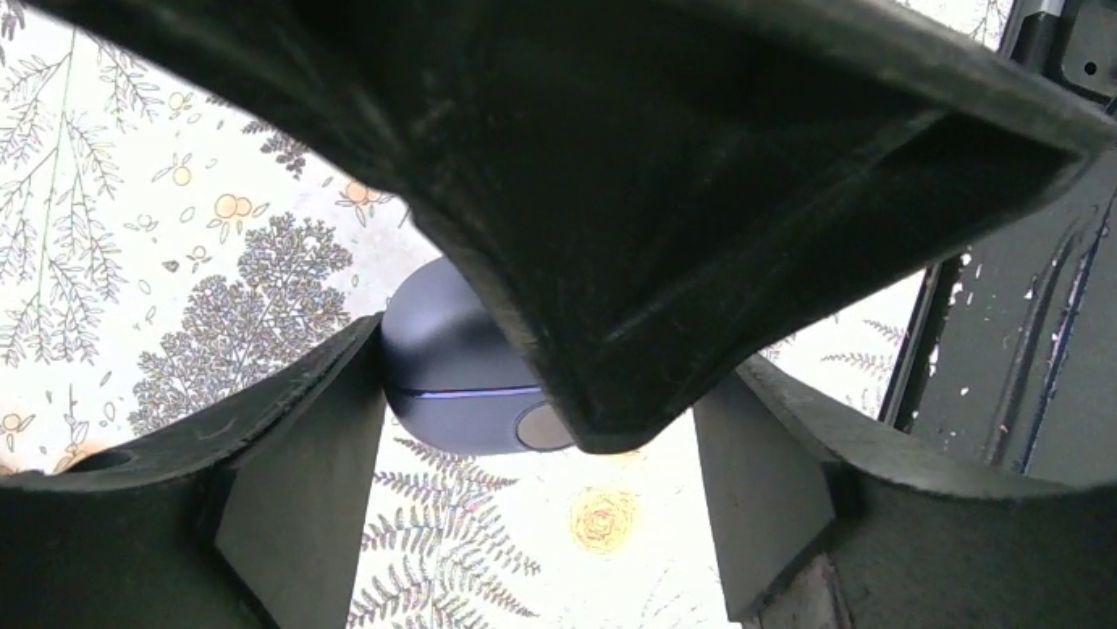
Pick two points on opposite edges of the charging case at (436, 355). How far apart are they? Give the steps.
Physical size ≈ 3.8 cm
Edges: (393, 297), (508, 453)
Apparent size = sqrt((508 - 393)^2 + (453 - 297)^2) = 194 px
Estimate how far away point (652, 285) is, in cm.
7.7
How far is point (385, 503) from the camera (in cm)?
32.5
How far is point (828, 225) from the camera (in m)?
0.075
